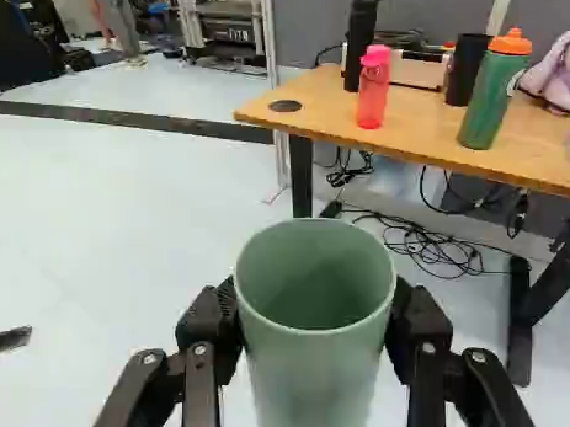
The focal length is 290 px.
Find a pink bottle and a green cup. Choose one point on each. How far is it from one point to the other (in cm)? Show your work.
Pink bottle: pixel (374, 75), depth ≈ 62.0 cm
Green cup: pixel (314, 278), depth ≈ 18.2 cm
Offset across the image ≈ 36.5 cm
Depth offset = 62.0 − 18.2 = 43.8 cm
Distance = √(offset across the image² + depth offset²) = √(36.5² + 43.8²) = 57.0 cm
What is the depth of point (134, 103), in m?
2.751
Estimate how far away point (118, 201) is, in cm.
161.1
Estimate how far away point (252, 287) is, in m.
0.160
